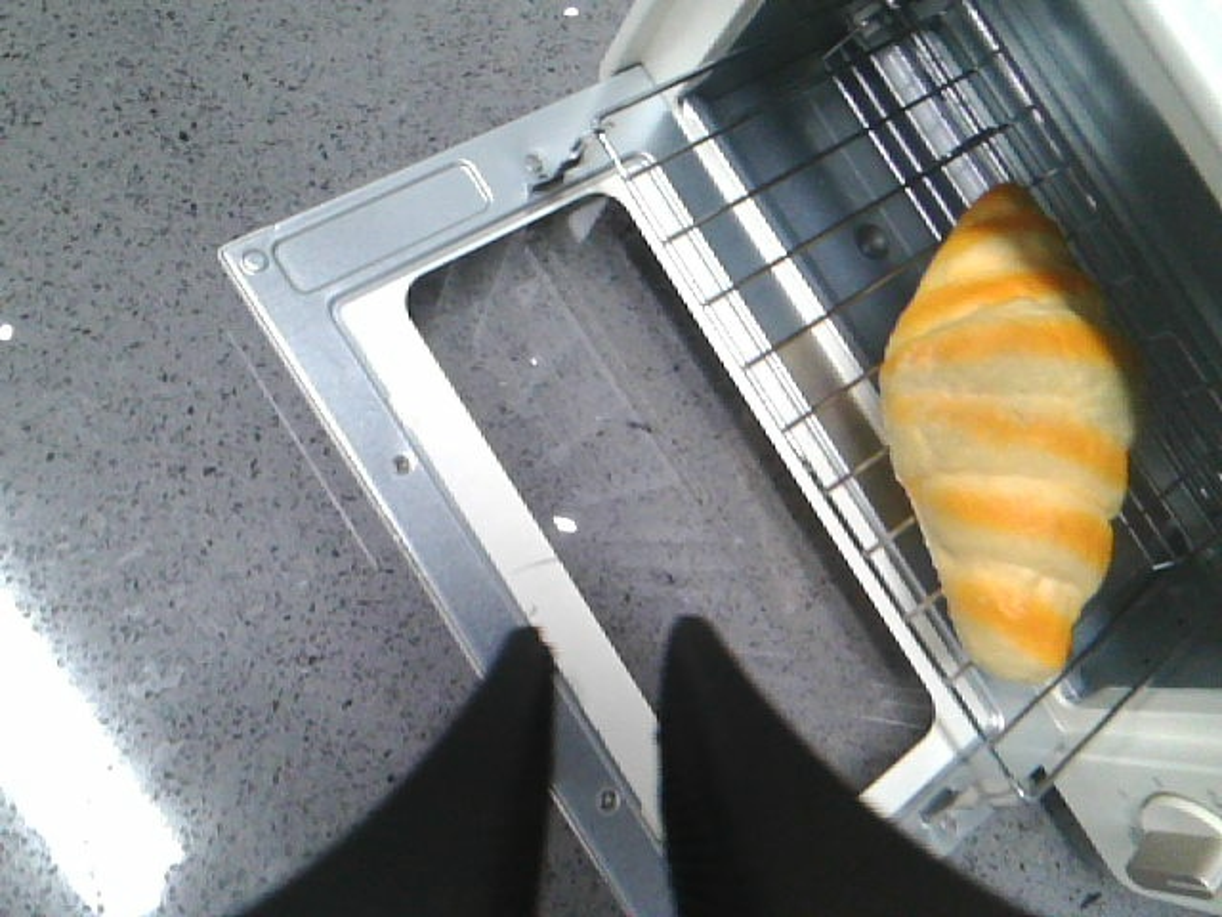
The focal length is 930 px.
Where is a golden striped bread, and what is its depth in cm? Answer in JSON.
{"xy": [1007, 400], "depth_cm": 26.5}
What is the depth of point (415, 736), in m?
0.294
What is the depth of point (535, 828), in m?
0.082
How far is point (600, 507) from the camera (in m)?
0.335
